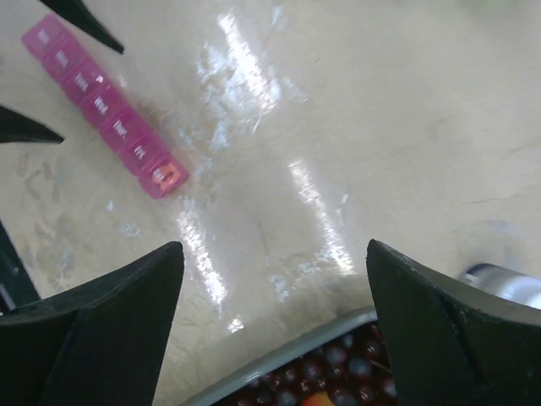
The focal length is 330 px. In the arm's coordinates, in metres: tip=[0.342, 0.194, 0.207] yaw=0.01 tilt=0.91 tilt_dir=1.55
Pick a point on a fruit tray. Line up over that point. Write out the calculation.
Fruit tray: pixel (335, 364)
Spot straight below the gripper: (268, 231)
Error right in the picture ≈ 0.057 m
Error up in the picture ≈ -0.112 m
Picture right, in the arm's axes = (cos(yaw), sin(yaw)) = (cos(0.01), sin(0.01)) = (1.000, 0.010)
Picture up, in the arm's axes = (-sin(yaw), cos(yaw)) = (-0.010, 1.000)
Move = error right × picture right + error up × picture up = 0.057 × (1.000, 0.010) + (-0.112) × (-0.010, 1.000) = (0.058, -0.111) m
Goal = tip + move = (0.342, 0.194) + (0.058, -0.111) = (0.400, 0.083) m
Length of the move = √(0.058² + (-0.111)²) = 0.125 m
Lined up before moving (within 0.02 m)? 0.125 ≥ 0.02, so no
